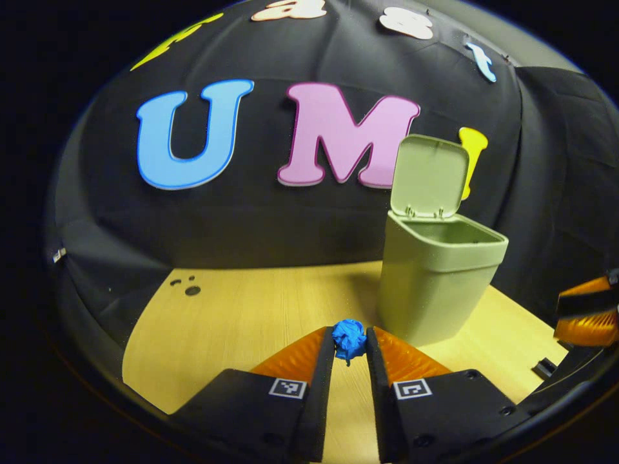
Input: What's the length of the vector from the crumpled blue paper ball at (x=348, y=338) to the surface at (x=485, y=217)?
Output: 927 millimeters
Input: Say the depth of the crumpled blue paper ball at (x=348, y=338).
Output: 117 millimeters
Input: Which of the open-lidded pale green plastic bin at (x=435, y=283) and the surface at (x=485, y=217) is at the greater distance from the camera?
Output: the surface at (x=485, y=217)
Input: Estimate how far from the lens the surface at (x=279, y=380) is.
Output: 63 millimeters
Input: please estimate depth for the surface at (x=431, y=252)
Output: 248 millimeters
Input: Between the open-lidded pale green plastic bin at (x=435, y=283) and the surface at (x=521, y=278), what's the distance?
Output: 868 millimeters
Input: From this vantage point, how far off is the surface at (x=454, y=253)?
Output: 234 millimeters
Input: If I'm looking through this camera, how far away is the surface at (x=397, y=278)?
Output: 345 millimeters
